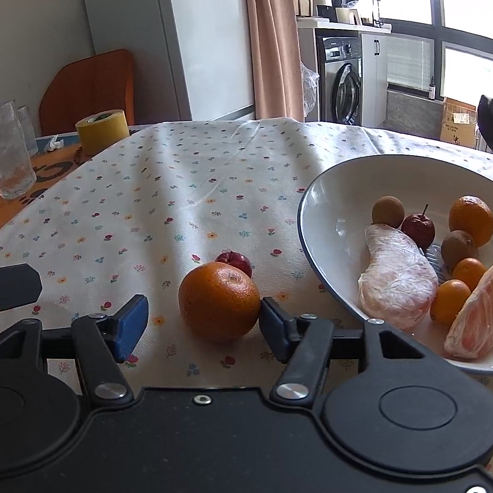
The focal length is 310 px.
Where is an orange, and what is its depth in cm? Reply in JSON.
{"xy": [219, 298], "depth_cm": 12.3}
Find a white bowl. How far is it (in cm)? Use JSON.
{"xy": [337, 205], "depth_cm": 20.2}
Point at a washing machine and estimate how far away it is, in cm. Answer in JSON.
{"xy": [339, 55], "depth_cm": 138.6}
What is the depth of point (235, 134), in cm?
41.2
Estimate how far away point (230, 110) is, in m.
1.033
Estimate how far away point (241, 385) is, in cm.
13.3
